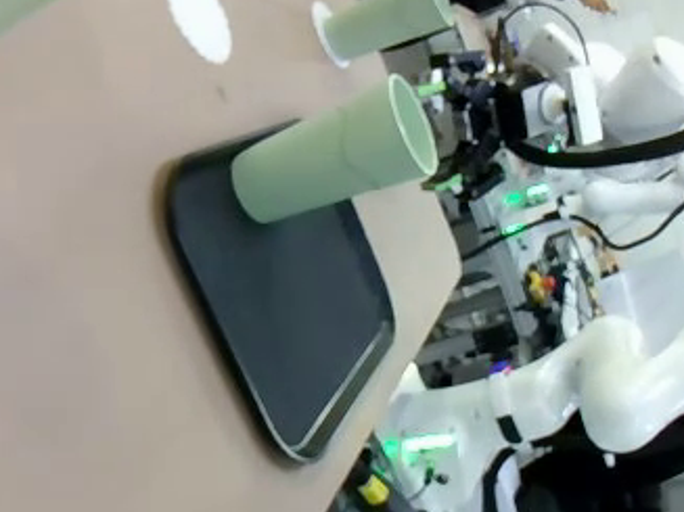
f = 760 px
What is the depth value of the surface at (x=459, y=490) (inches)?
43.5 in from the camera.
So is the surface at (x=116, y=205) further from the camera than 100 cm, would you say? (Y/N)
N
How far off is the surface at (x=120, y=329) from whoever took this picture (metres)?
It's about 0.461 m away.
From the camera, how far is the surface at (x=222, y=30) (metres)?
0.718 m.
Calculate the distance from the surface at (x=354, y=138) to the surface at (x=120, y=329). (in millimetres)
approx 232 mm
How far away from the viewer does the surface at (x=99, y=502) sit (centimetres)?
It's about 39.6 cm away.
